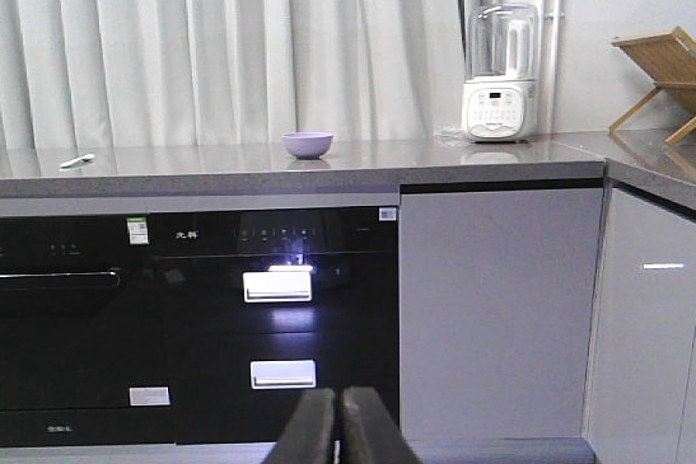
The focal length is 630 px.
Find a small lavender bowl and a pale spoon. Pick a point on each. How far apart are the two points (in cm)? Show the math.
Small lavender bowl: pixel (309, 144), depth ≈ 155.2 cm
Pale spoon: pixel (78, 162), depth ≈ 166.7 cm
Offset across the image ≈ 61.2 cm
Depth offset = 166.7 − 155.2 = 11.5 cm
Straight-line distance = √(offset across the image² + depth offset²) = √(61.2² + 11.5²) = 62.3 cm
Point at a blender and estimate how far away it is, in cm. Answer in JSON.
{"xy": [500, 75], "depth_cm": 178.2}
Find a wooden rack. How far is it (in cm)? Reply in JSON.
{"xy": [678, 75], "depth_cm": 165.8}
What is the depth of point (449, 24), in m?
1.908
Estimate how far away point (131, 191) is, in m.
1.436
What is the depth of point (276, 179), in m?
1.418
